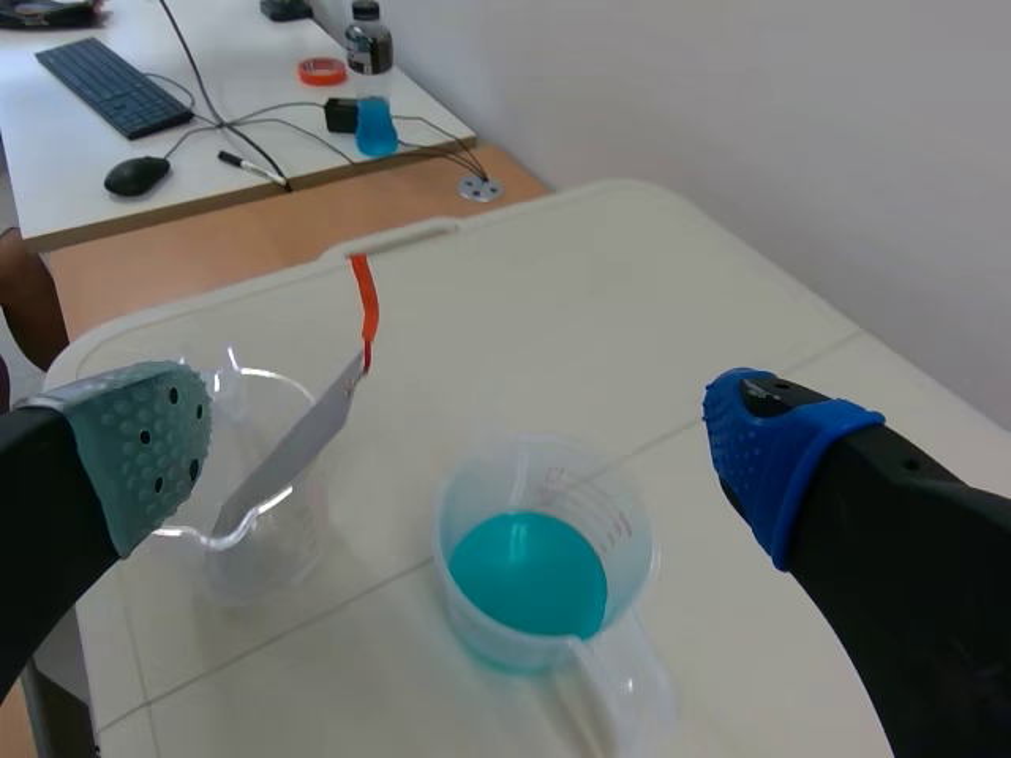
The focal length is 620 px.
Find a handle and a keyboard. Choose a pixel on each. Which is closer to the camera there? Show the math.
Handle: pixel (626, 671), depth: about 30.2 cm
Keyboard: pixel (138, 109), depth: about 101.3 cm
Comparison: 30.2 < 101.3
Closer: handle
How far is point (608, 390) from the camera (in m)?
0.430
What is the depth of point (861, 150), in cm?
57.1
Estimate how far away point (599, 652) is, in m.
0.300
